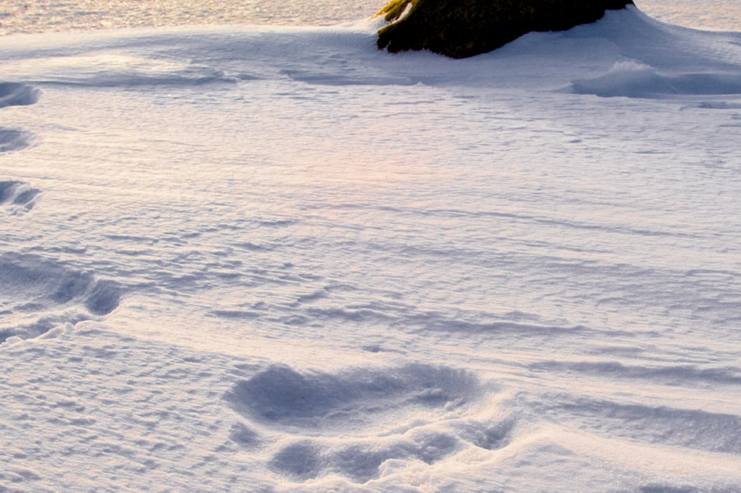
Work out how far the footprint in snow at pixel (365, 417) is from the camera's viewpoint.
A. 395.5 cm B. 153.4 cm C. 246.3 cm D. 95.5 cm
D
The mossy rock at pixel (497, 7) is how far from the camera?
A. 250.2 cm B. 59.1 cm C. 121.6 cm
A
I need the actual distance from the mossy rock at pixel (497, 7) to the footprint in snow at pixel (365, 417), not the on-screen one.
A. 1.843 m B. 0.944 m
A
